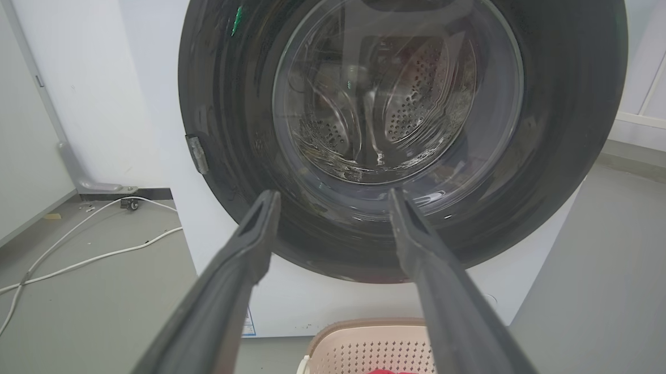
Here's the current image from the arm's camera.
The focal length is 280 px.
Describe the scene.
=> A gripper with two dark fingers is in front of a white front-loading washing machine with a dark round door. A pale, perforated basket holding something red sits below it on a grey floor. A white cable lies on the floor to the left.
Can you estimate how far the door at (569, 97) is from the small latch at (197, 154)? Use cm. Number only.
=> 43.0
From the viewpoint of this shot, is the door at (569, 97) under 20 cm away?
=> No
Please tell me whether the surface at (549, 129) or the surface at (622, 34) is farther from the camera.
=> surface at (549, 129)
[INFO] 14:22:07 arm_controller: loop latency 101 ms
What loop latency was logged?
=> 101 ms
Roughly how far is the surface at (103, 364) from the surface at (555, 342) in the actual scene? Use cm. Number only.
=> 95.4
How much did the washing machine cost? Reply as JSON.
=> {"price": null, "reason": "The photo doesn't show what it cost."}
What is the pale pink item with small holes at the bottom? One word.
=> Basket
